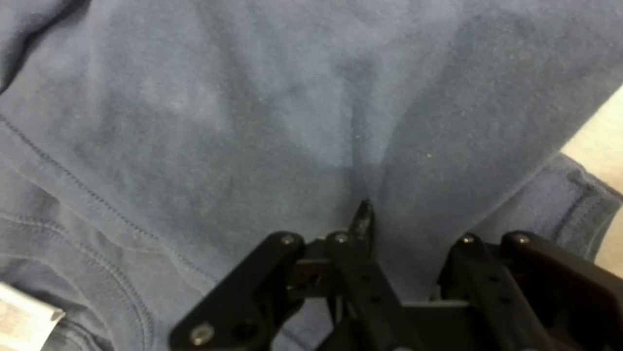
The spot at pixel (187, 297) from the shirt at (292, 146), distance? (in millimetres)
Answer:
101 mm
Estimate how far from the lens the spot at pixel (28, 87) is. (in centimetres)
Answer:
17.7 cm
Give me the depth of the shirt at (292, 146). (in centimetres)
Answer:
16.0 cm
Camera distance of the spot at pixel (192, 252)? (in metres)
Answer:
0.178 m
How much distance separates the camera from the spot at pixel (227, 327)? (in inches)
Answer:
3.4 in
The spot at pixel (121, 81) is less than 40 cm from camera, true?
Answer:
yes
